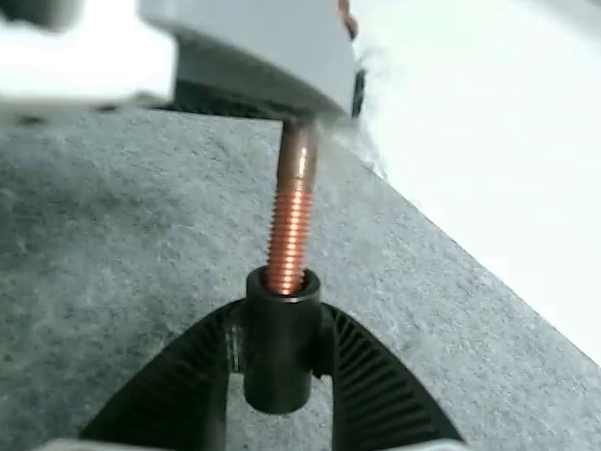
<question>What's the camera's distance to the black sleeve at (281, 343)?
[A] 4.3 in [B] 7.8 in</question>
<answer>A</answer>
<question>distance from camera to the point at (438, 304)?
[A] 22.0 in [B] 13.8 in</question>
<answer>B</answer>
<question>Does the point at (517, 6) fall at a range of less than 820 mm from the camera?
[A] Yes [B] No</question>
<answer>A</answer>
